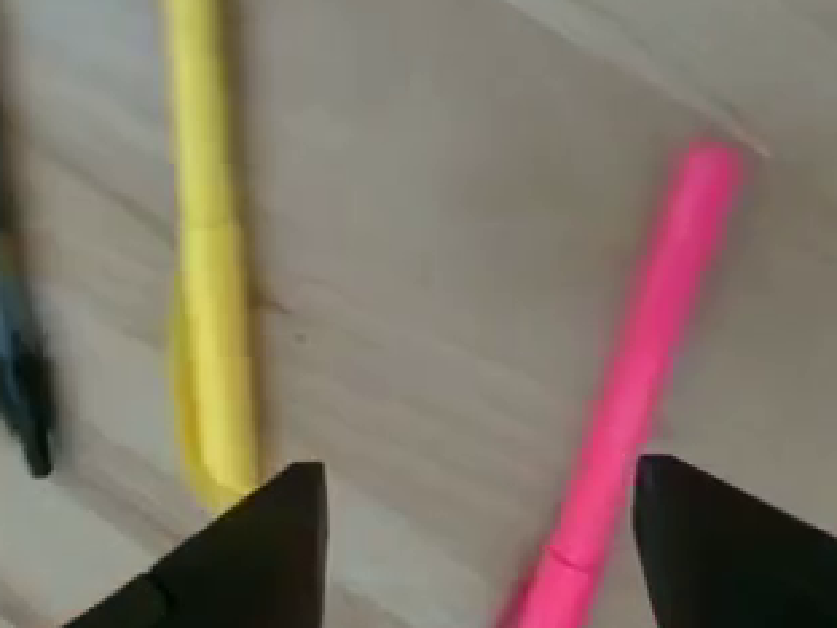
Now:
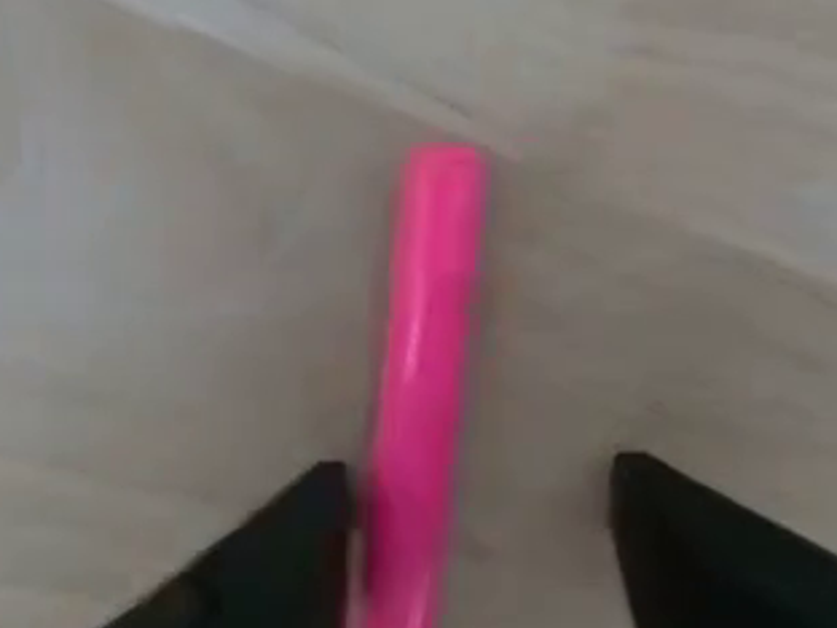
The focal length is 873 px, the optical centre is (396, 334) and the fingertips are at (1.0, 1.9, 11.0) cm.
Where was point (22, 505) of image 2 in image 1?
[360, 335]
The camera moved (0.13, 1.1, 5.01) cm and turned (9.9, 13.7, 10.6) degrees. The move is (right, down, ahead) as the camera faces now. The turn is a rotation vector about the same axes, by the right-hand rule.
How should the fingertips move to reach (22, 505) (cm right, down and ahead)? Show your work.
Same point in image 1: (360, 335)
Lens distortion: small
With the camera's turn undone = (360, 335) rotated by (-9.9, -13.7, -10.6) degrees = (158, 518)
Disparity in x = 158 - 22 = 136 px
Pixels from centre = 158 - 396 = -238 px
Depth = (focal length * move right - pixels from centre * move ahead) / disparity = (873 * 0.13 - (-238) * 5.01) / 136 = (113.49 - (-1192.38)) / 136 = 1305.87 / 136 = 9.6 cm
Right of the camera = (x - centre x) * depth / focal length = (22 - 396) * 9.6 / 873 = -4.1 cm
Down from the camera = (y - centre y) * depth / focal length = (505 - 334) * 9.6 / 873 = 1.9 cm
Offset = (right, down, depth) - fingertips = (-4.1, 1.9, 9.6) - (1.0, 1.9, 11.0) = (-5.1, 0.0, -1.4) cm
Between the fingers? no
